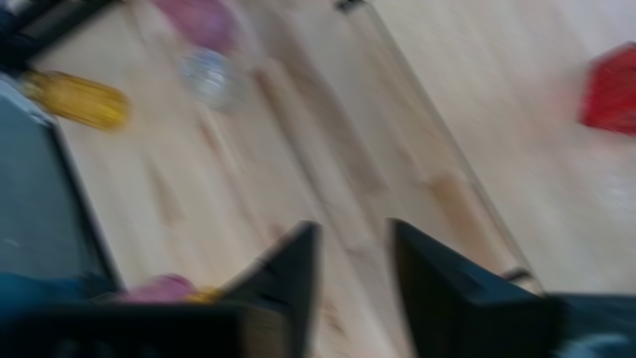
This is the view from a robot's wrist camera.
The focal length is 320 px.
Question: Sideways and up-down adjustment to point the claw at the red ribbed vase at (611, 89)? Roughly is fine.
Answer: 19 centimeters right, then 4 centimeters up.

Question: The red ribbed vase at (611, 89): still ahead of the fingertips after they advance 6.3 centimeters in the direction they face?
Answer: Yes.

